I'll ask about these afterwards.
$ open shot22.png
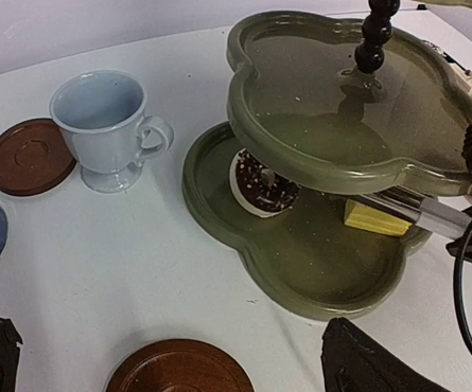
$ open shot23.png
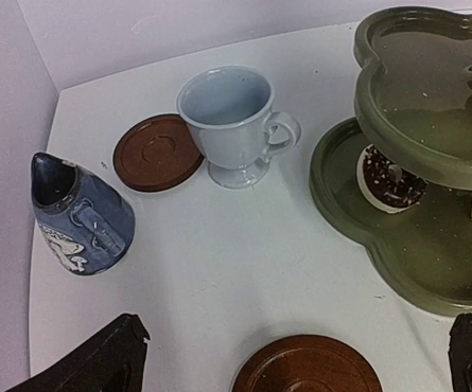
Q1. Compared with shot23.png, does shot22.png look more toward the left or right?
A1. right

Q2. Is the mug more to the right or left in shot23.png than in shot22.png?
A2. right

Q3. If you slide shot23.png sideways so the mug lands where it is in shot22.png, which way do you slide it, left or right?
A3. left

